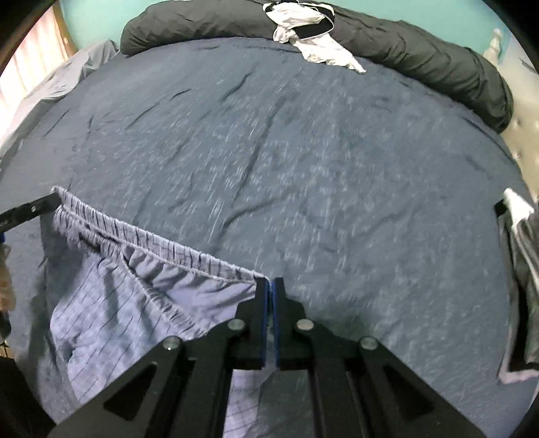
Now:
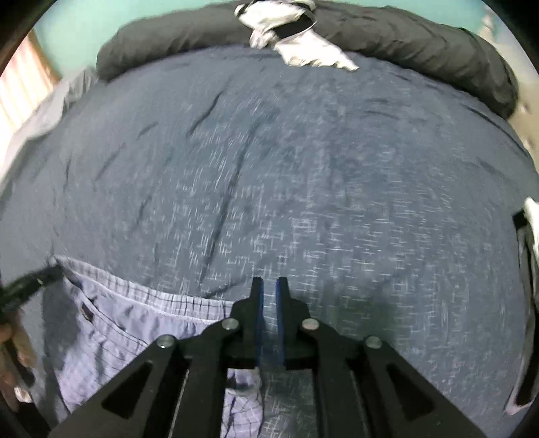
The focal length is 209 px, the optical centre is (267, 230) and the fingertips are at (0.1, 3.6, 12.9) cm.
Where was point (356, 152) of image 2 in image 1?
[361, 130]
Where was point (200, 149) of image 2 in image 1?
[233, 111]
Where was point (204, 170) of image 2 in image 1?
[238, 126]
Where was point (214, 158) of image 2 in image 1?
[246, 118]
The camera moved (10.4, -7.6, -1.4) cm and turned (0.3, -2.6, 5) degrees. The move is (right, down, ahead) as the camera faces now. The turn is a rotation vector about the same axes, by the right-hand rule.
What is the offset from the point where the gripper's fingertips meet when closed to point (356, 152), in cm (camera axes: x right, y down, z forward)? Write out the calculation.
Match in image 1: (361, 130)
Lens distortion: too large to triangulate
Depth: about 27.1 cm
Right of the camera: about 13.0 cm
Down from the camera: about -11.5 cm
Offset = (right, down, depth) - fingertips = (13.0, -11.5, 27.1) - (0.1, 3.6, 12.9) = (12.9, -15.1, 14.2) cm
Between the fingers? no
